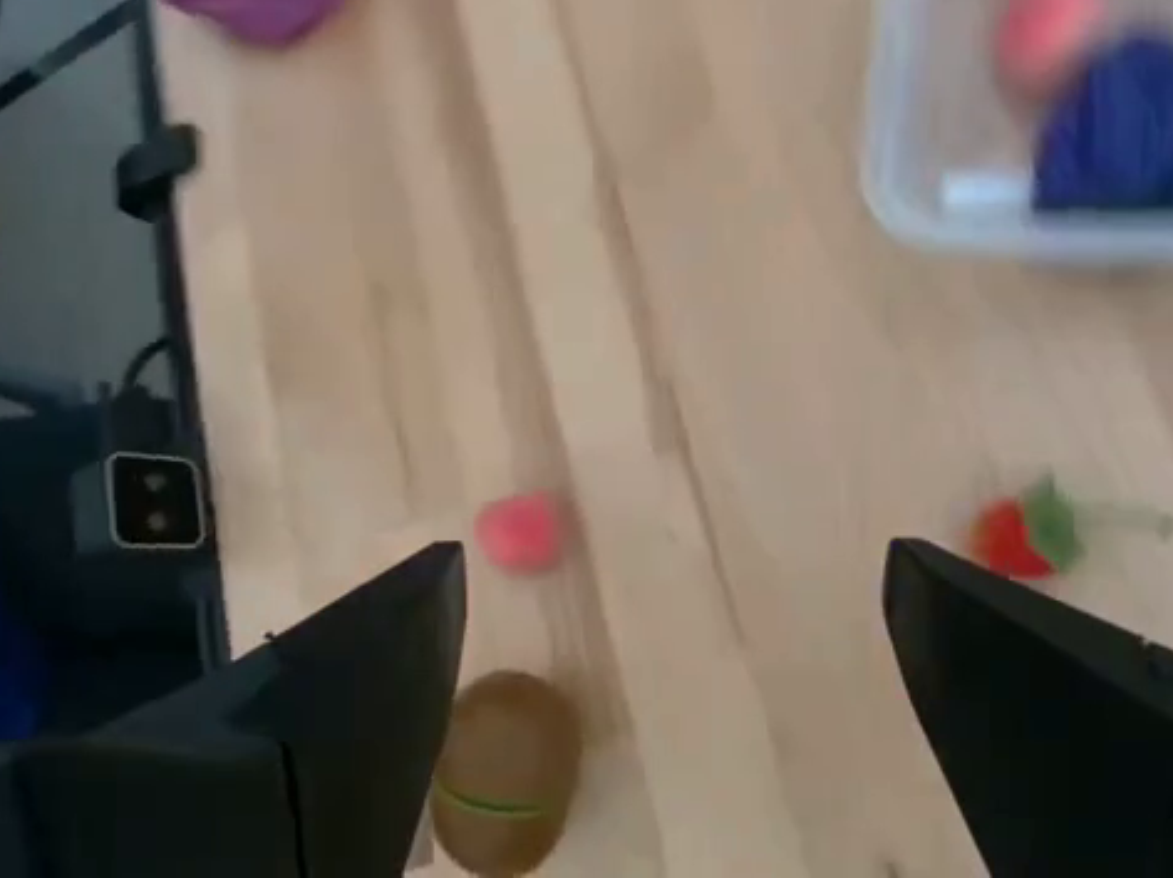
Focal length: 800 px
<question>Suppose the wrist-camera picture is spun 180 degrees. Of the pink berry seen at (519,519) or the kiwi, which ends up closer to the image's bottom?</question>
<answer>The pink berry</answer>
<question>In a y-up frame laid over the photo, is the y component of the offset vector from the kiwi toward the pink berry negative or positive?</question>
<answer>Positive</answer>
